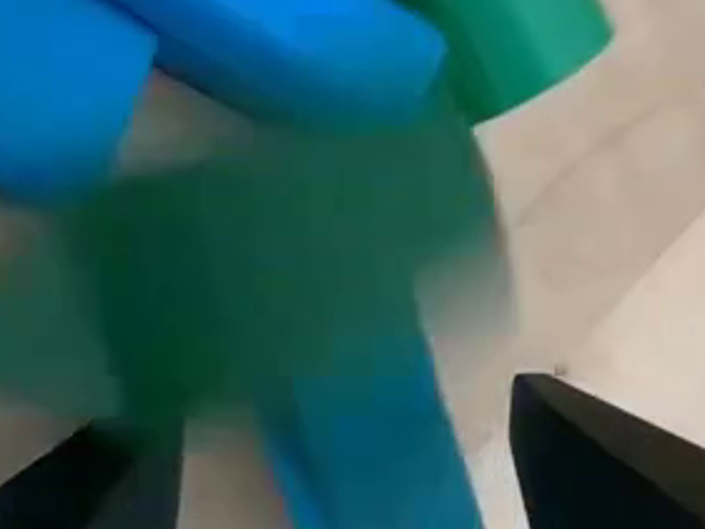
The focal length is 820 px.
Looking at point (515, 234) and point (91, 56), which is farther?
point (515, 234)

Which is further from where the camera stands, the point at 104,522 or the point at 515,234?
the point at 515,234

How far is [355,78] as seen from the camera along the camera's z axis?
103 mm

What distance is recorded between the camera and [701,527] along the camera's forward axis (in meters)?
0.068

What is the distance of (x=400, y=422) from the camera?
112 mm

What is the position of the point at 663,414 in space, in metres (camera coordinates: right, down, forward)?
(0.061, 0.030, 0.168)

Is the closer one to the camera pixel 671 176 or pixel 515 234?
pixel 515 234

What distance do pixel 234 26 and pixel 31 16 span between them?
0.077 ft

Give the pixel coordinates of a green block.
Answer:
[267, 292]

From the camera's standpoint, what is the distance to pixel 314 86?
0.334 feet

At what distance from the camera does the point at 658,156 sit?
0.167 metres

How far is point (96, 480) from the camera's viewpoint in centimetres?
7.2

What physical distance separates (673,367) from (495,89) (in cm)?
8.3

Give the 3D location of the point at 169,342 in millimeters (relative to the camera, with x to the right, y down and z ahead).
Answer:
(-21, 9, 89)

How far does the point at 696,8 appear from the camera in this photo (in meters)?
0.174

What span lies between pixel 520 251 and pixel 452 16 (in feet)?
0.166

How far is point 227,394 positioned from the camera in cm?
9.1

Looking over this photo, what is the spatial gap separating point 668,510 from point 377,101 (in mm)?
59
